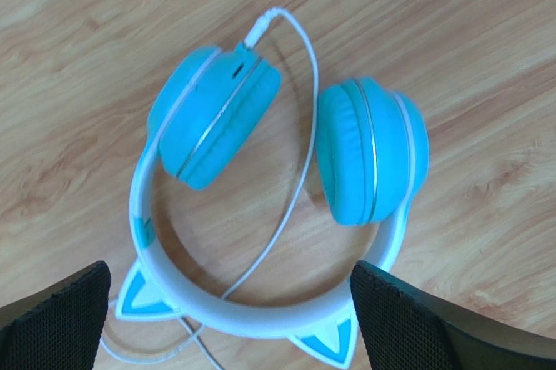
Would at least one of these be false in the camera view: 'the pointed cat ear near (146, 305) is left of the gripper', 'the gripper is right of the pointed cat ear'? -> no
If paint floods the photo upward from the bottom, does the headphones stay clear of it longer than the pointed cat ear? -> yes
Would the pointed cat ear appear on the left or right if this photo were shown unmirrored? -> left
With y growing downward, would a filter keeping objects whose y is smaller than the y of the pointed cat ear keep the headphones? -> yes
